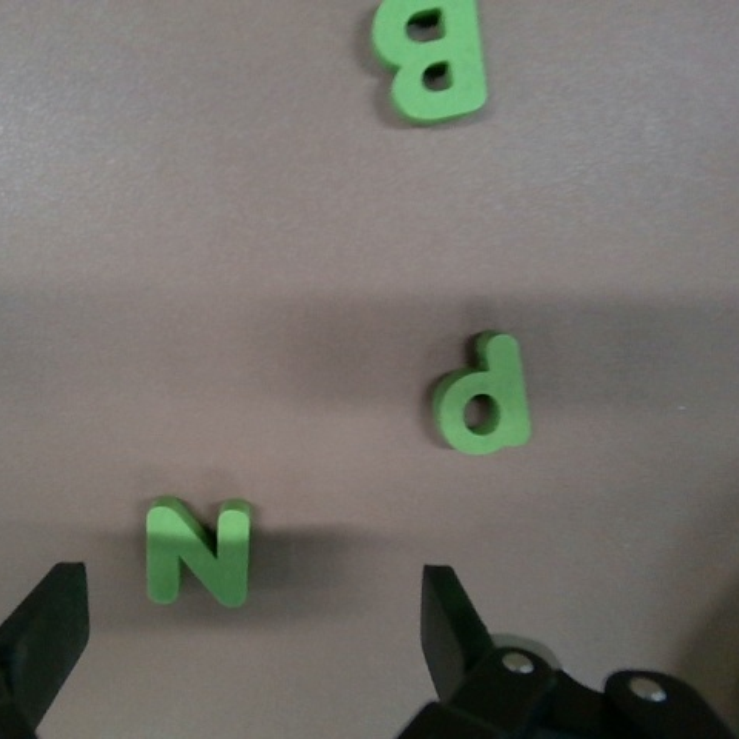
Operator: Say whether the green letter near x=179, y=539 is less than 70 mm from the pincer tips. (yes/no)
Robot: Yes.
